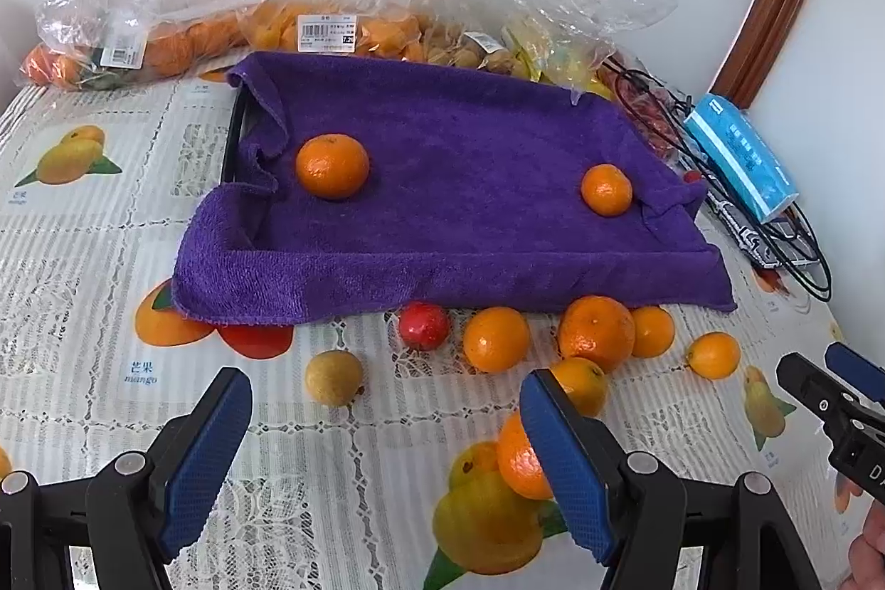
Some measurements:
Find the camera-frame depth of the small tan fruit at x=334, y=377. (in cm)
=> Around 17.8 cm.
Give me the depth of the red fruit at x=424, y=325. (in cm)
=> Around 20.0 cm.
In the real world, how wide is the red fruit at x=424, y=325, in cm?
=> Around 2.5 cm.
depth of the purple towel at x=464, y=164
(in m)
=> Around 0.307 m.
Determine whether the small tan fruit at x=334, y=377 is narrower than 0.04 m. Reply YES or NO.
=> YES.
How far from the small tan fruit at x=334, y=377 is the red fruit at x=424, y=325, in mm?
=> Around 49 mm.
